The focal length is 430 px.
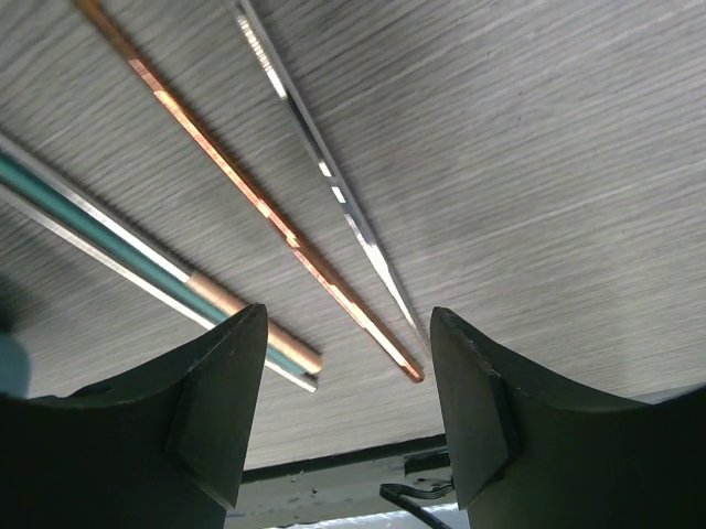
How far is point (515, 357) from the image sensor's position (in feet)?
0.32

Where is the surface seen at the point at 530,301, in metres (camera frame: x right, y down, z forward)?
(0.075, 0.016, 0.183)

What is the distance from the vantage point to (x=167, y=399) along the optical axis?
0.07 metres

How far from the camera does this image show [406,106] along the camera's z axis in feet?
0.41

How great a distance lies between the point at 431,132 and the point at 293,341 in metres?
0.12

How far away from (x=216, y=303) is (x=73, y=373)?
0.12m

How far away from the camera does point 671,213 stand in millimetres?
148

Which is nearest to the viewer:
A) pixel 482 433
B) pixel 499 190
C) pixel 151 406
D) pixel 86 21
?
pixel 151 406

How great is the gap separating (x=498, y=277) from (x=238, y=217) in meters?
0.10

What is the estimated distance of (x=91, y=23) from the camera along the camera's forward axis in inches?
4.32

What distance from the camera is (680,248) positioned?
0.523 ft

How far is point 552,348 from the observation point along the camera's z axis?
0.21 m

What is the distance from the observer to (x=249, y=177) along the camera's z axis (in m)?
0.14

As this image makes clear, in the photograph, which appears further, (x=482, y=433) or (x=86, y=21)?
(x=86, y=21)

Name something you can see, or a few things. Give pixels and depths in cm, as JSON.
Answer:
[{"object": "chopsticks", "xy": [256, 198], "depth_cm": 14.6}]

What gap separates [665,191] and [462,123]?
0.246ft

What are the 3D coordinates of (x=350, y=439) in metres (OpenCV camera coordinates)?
(-0.003, 0.117, 0.287)
